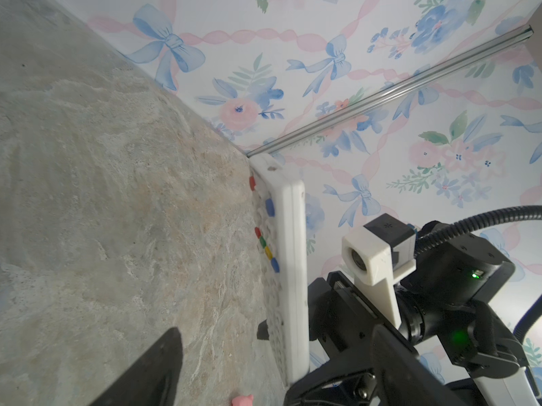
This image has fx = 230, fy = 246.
Range to the spot at pixel 511,357? Report lengths in centimeters. Tell me briefly.
Estimated at 22 cm.
What's the depth of the spot at pixel 531,22 in this frame? Report lengths in centimeters. Tell me briefly.
Depth: 66 cm.
Less than 40 cm between the lens and the spot at pixel 47,372?
yes
